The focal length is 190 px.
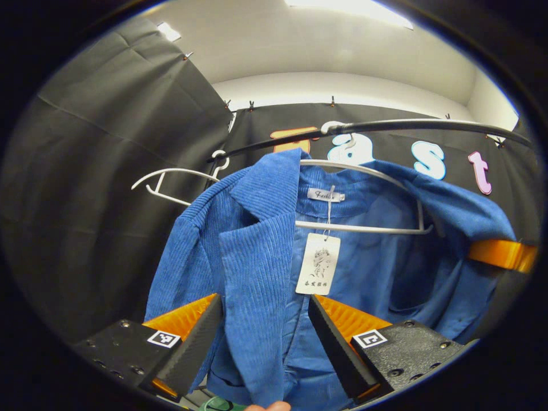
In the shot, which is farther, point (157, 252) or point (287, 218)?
point (157, 252)

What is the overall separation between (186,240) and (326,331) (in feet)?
0.650

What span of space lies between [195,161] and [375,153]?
2.865ft

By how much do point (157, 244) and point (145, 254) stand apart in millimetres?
81

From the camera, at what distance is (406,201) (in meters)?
0.228

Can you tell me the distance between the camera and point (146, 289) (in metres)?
0.551

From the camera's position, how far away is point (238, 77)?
1.930m

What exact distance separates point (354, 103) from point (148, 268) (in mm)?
1435

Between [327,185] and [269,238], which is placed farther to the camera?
[327,185]

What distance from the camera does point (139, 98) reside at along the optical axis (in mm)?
427

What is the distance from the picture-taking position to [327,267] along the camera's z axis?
258mm

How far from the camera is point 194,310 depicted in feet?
0.355

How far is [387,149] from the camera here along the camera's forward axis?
0.704 m

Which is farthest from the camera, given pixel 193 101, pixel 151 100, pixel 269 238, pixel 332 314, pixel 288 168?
pixel 193 101

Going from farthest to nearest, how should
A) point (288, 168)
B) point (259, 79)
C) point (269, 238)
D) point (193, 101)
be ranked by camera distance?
point (259, 79) → point (193, 101) → point (288, 168) → point (269, 238)

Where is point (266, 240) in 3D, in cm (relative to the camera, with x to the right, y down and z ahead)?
(-0.8, 4.1, 18.7)

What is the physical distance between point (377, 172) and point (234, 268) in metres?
0.235

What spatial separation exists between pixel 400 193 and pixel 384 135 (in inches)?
28.28

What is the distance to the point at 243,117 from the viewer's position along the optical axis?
42.51 inches

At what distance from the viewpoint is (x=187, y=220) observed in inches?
8.87

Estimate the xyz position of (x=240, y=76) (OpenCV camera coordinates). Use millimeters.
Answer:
(-455, -2065, 1914)

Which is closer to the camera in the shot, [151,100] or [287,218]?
[287,218]

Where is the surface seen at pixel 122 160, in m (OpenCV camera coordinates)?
(-0.516, -0.178, 0.445)
